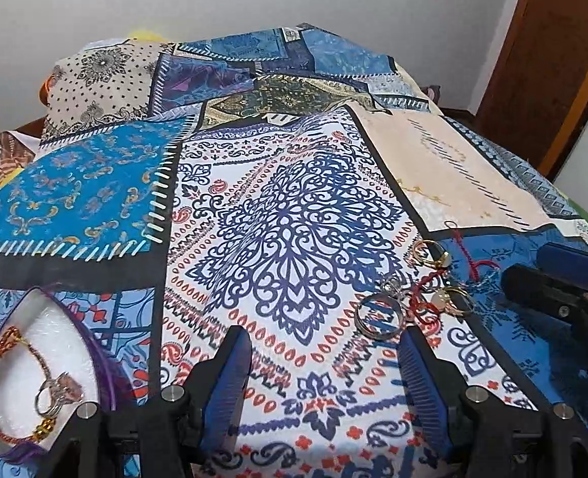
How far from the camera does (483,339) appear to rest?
0.112 m

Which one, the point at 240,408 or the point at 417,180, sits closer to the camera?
the point at 240,408

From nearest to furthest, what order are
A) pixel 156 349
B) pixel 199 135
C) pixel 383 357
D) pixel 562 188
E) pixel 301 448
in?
pixel 301 448
pixel 383 357
pixel 156 349
pixel 199 135
pixel 562 188

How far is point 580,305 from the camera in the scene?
0.082m

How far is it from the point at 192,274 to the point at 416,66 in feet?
6.137

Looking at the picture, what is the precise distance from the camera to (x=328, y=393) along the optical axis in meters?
0.101

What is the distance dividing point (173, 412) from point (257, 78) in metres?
0.471

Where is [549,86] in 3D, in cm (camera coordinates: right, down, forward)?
(133.8, -86.2, 110.2)

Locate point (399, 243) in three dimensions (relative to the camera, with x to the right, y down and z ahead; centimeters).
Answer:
(5.6, 0.2, 16.0)

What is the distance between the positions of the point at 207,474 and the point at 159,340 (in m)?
0.090

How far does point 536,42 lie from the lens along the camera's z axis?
1.113 m

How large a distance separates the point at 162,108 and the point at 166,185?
0.319 meters

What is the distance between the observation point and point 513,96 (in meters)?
1.416

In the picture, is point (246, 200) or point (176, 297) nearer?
point (176, 297)

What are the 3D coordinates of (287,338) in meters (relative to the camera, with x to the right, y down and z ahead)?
(-0.003, 0.039, 0.120)

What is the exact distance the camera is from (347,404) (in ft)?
0.317

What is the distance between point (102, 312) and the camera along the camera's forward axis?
16.2 centimetres

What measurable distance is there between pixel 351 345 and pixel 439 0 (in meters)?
1.898

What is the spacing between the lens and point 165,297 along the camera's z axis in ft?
0.563

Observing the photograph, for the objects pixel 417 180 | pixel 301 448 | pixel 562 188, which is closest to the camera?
pixel 301 448

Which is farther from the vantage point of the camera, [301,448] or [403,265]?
[403,265]

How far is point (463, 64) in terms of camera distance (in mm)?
1574

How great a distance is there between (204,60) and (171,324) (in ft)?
1.843
